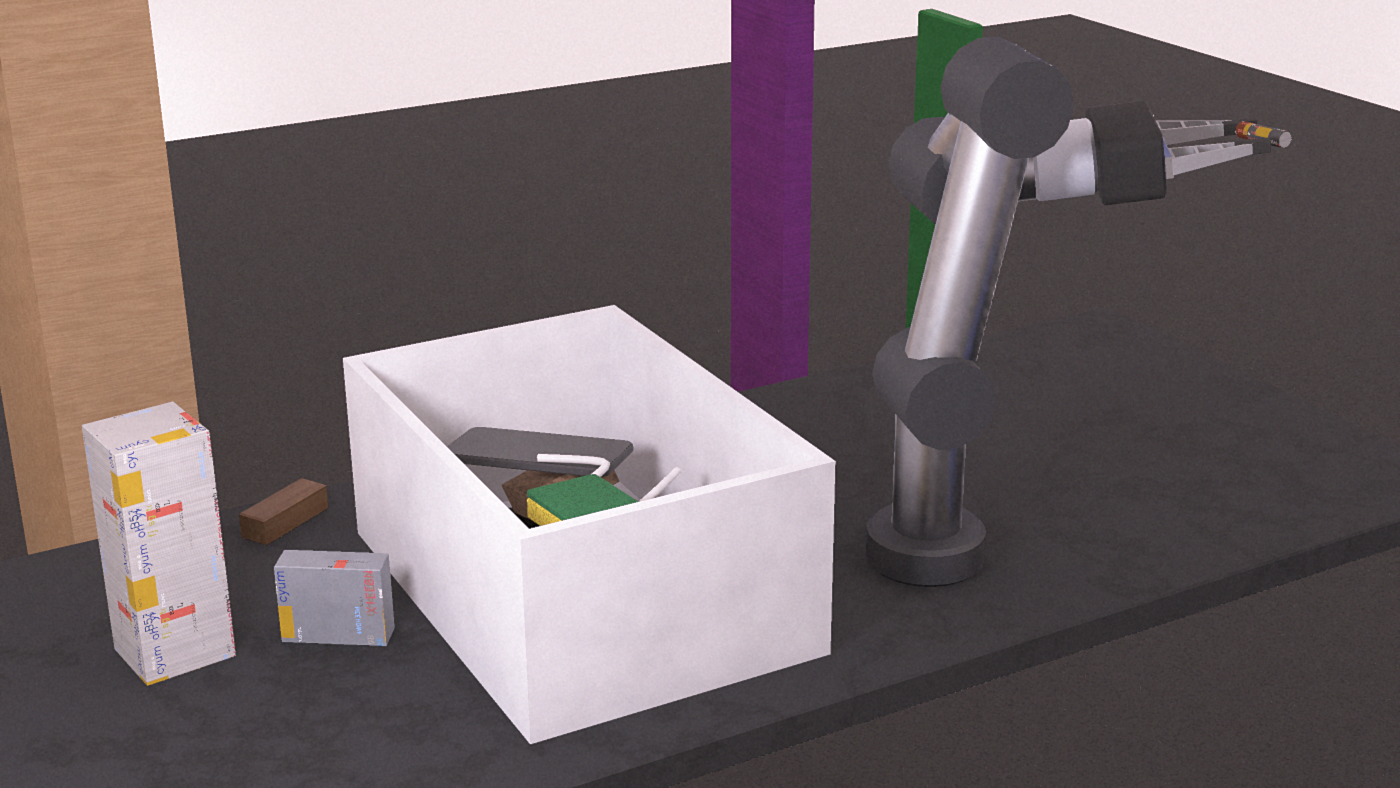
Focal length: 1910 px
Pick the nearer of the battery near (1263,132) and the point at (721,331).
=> the battery near (1263,132)
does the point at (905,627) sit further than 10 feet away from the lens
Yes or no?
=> no
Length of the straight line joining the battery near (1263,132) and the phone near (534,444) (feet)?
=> 2.2 feet
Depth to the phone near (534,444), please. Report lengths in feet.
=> 5.4 feet
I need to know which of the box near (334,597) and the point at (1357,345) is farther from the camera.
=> the point at (1357,345)
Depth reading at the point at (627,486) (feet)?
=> 5.9 feet
